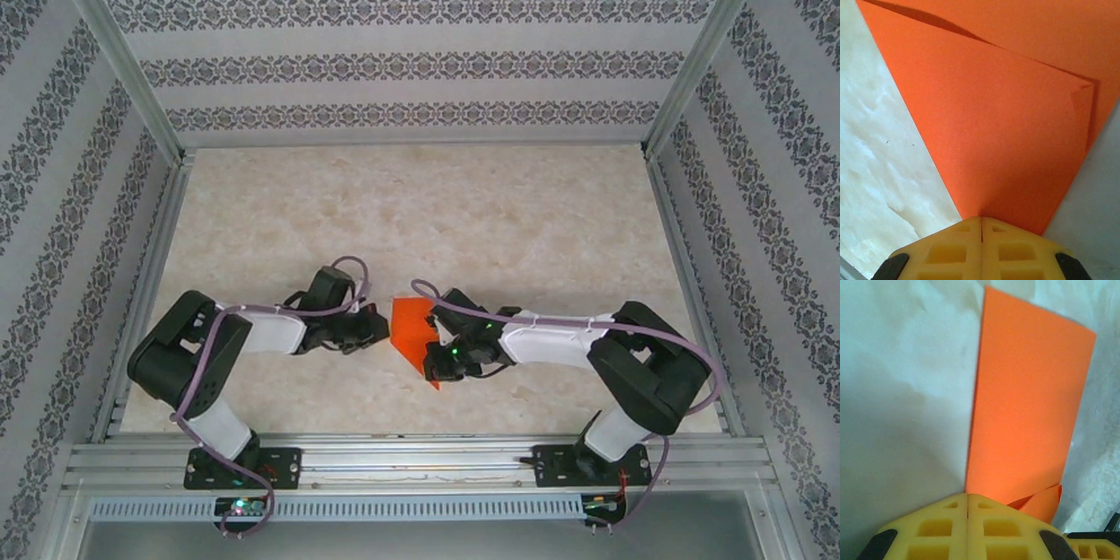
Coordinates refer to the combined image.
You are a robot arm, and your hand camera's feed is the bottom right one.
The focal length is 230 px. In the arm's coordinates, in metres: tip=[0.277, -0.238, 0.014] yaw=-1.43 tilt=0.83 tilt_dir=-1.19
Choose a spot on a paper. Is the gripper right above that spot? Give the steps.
Paper: at (1028, 409)
Spot straight below the gripper: (963, 503)
Error right in the image ≈ 0.044 m
Error up in the image ≈ 0.033 m
Image right, in the arm's axes = (cos(yaw), sin(yaw)) = (cos(-1.43), sin(-1.43)) = (0.140, -0.990)
Image up, in the arm's axes = (-sin(yaw), cos(yaw)) = (0.990, 0.140)
Move = error right × image right + error up × image up = 0.044 × (0.140, -0.990) + 0.033 × (0.990, 0.140) = (0.039, -0.039) m
Target = tip + move = (0.277, -0.238) + (0.039, -0.039) = (0.316, -0.277) m
Length of the move = √(0.039² + (-0.039)²) = 0.055 m
Lined up (within 0.02 m)? 0.055 ≥ 0.02, so no
